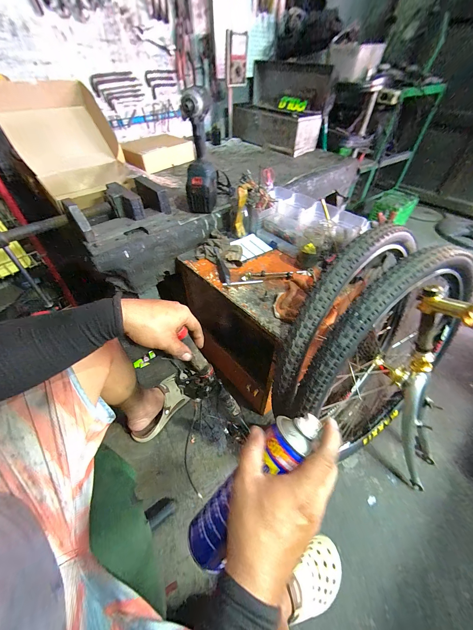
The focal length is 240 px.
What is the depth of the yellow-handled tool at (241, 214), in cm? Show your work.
Edges: (242, 184), (240, 238)
Real size parallel to the image plane ≈ 17.0 cm
Size in the image = √((242 - 240)² + (238 - 184)²) = 54 px
Distance from the camera = focal length · real size / size in the image = 240 · 17.0 / 54 = 75.6 cm
